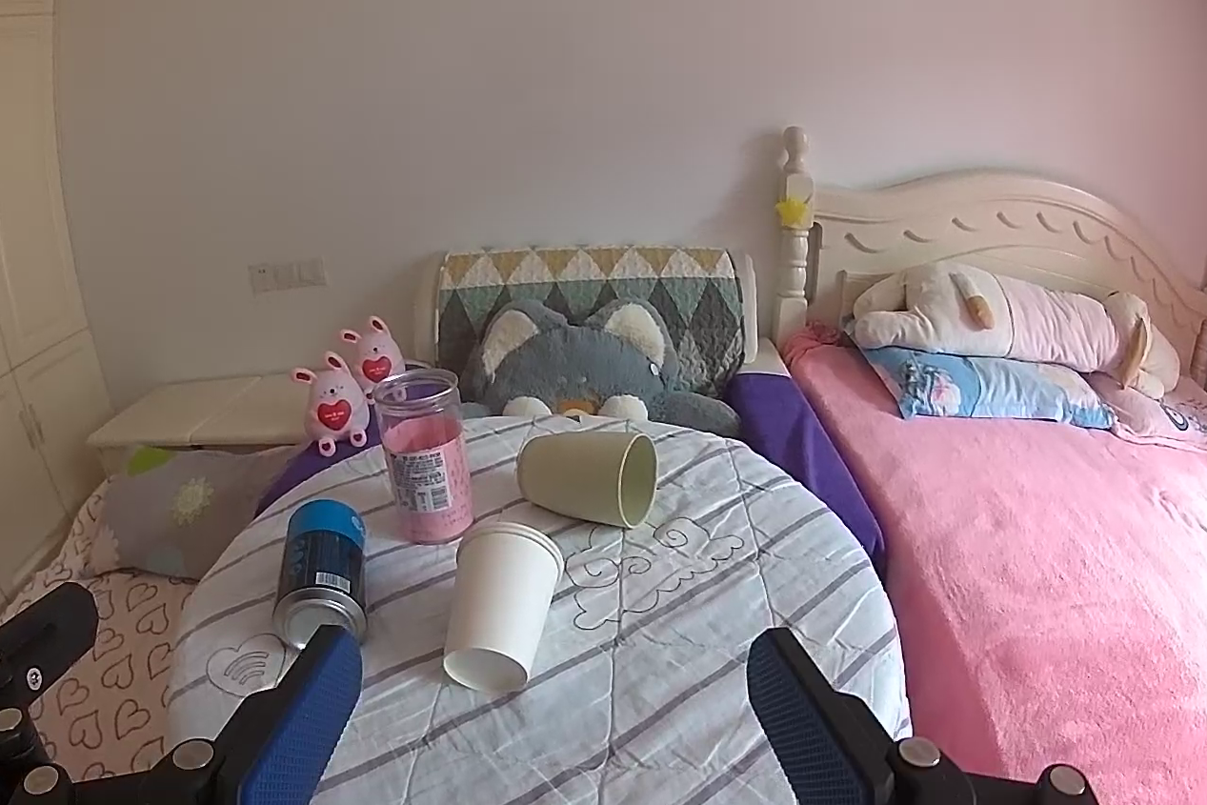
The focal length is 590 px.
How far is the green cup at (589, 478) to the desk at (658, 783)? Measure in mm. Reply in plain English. The green cup at (589, 478) and the desk at (658, 783) are 250 millimeters apart.
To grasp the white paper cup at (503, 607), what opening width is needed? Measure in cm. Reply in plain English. From the image, the width of the white paper cup at (503, 607) is estimated at 6.1 centimeters.
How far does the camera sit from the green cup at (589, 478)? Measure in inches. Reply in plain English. Measured from the camera, the green cup at (589, 478) is 18.6 inches away.
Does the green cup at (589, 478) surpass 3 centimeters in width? yes
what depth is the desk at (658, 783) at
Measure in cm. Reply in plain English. The desk at (658, 783) is at a depth of 28.8 centimeters.
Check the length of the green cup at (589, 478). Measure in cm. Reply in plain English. The estimate for the length of the green cup at (589, 478) is 12.5 centimeters.
